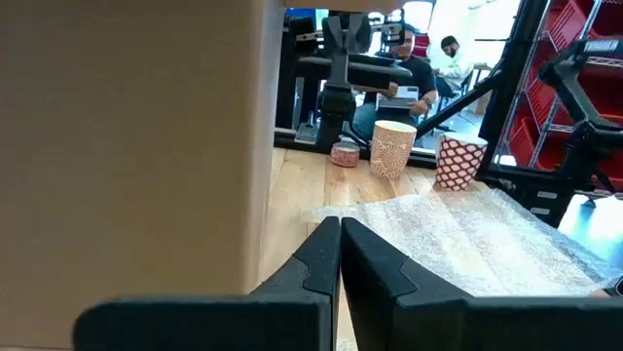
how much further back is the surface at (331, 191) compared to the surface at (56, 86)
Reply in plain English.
Around 41.3 centimetres deeper.
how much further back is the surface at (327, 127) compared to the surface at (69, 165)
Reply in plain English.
Around 56.8 centimetres deeper.
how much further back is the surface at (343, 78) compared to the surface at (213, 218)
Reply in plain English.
Around 51.3 centimetres deeper.
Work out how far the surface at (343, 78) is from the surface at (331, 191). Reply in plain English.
It comes to 27.4 centimetres.
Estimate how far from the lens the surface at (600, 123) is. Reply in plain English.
65.9 centimetres from the camera.
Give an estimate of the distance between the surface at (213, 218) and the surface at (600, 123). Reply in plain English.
83.1 centimetres
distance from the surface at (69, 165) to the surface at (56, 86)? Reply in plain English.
Around 3.8 centimetres, point to point.
